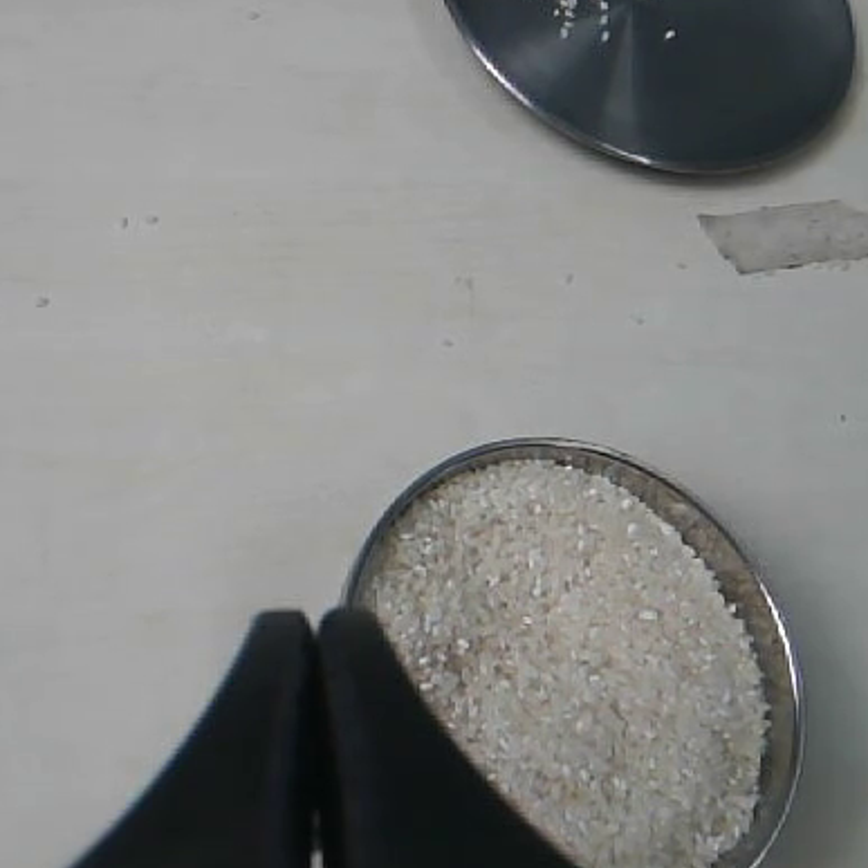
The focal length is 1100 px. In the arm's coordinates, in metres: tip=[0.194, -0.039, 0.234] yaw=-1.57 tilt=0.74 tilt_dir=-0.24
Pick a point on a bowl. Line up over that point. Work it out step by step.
Bowl: pixel (700, 530)
Where the gripper would land: (133, 771)
Offset right in the picture ~ 0.170 m
Offset up in the picture ~ 0.073 m
Picture right, in the arm's axes = (cos(yaw), sin(yaw)) = (cos(-1.57), sin(-1.57)) = (0.001, -1.000)
Picture up, in the arm's axes = (-sin(yaw), cos(yaw)) = (1.000, 0.001)
Move = offset right * picture right + offset up * picture up = 0.170 * (0.001, -1.000) + 0.073 * (1.000, 0.001) = (0.073, -0.170) m
Target = tip + move = (0.194, -0.039) + (0.073, -0.170) = (0.267, -0.209) m
Length of the move = sqrt(0.073**2 + (-0.170)**2) = 0.185 m
Already lined up (within 0.02 m)? 0.185 >= 0.02, so no
